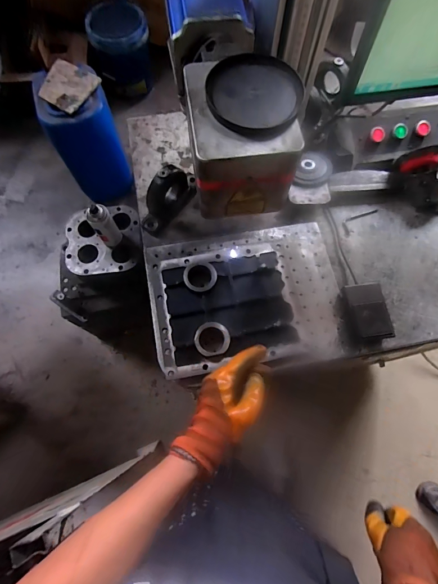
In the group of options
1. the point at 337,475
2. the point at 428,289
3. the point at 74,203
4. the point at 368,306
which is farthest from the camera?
the point at 74,203

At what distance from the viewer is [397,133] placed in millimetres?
653

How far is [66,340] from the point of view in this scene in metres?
1.306

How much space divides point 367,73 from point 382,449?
1.224 m

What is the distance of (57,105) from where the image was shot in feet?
3.850

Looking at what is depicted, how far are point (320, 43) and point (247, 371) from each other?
43.3 cm

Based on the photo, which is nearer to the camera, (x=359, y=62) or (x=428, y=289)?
(x=359, y=62)

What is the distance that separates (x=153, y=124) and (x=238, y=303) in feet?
1.526

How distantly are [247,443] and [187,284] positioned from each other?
0.684 m

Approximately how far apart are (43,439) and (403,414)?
4.524 feet

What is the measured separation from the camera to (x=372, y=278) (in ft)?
1.987

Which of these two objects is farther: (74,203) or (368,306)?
(74,203)

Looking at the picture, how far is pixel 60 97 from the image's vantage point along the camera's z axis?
117.8cm

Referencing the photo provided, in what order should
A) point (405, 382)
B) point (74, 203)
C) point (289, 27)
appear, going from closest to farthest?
point (289, 27)
point (405, 382)
point (74, 203)

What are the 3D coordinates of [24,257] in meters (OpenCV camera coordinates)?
(-0.859, -0.151, 1.463)

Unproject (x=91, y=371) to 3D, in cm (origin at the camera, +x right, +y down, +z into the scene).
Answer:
(-50.2, 31.4, 128.8)

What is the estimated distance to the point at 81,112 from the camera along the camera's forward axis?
117.7 cm

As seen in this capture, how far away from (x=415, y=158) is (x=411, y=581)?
2.218 ft

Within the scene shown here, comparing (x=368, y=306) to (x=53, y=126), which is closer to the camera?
(x=368, y=306)

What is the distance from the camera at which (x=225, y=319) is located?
1.828 feet

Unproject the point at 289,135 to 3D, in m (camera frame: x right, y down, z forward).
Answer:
(0.064, -0.142, 0.300)

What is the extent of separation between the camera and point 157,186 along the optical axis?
585 millimetres

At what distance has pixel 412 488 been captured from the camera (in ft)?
3.752
